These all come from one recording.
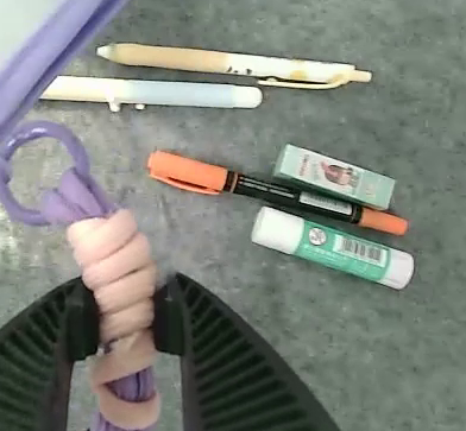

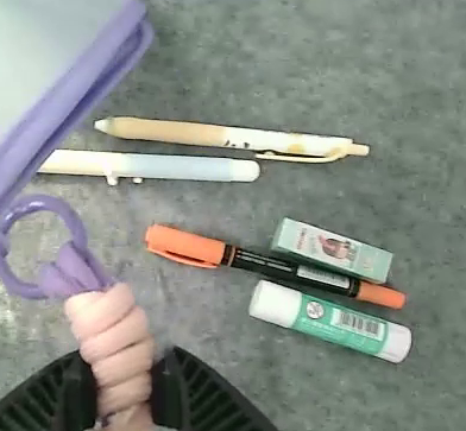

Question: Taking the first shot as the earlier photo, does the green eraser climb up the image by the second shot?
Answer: no

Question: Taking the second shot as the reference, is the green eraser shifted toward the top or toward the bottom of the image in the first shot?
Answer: toward the top

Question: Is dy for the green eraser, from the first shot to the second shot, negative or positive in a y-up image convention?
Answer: negative

